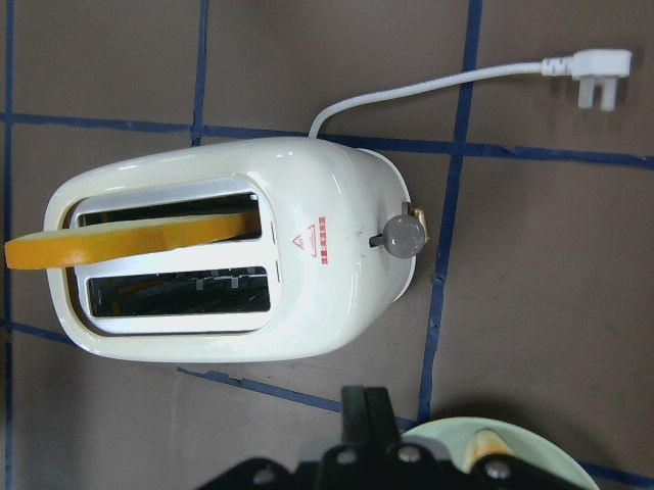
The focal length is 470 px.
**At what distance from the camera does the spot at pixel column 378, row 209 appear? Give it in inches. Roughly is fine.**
It's about 11 inches away.

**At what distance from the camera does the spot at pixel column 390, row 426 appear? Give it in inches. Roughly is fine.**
It's about 5 inches away.

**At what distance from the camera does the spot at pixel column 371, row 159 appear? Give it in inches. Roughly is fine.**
It's about 12 inches away.

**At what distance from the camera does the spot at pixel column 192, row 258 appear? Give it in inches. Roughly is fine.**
It's about 11 inches away.

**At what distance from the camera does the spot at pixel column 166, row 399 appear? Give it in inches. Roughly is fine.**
It's about 19 inches away.

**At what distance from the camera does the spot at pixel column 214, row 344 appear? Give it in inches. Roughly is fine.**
It's about 11 inches away.

